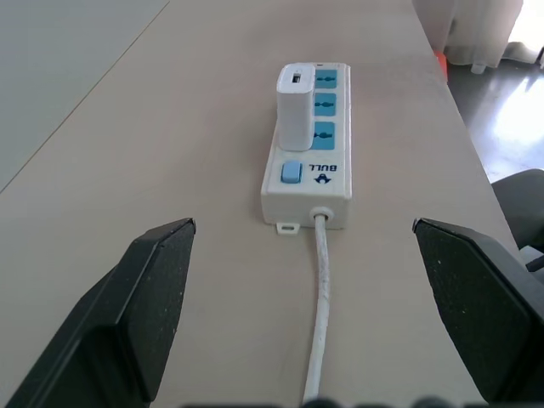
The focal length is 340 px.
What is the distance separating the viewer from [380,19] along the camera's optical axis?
450mm

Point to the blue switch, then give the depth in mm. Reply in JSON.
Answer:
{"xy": [291, 172], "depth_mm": 220}

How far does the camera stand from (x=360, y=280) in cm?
20.8

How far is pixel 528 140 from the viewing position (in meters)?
1.181

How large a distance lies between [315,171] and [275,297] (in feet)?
0.279

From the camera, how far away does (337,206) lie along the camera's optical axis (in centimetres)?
21.6

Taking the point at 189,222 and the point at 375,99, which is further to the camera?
the point at 375,99

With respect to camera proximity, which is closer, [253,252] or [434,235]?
[434,235]

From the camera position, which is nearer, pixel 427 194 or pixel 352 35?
pixel 427 194

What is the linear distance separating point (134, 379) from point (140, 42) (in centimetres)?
49.7

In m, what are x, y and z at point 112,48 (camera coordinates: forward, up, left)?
(0.454, 0.215, 0.219)

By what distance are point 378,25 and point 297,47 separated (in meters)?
0.119

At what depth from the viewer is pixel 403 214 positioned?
23.9 cm

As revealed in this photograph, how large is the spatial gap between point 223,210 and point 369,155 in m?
0.128

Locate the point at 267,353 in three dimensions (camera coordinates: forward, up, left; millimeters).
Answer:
(183, -81, 3)

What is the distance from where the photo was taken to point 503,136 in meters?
1.210

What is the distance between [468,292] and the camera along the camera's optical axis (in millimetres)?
76

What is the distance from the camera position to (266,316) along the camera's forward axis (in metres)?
0.197
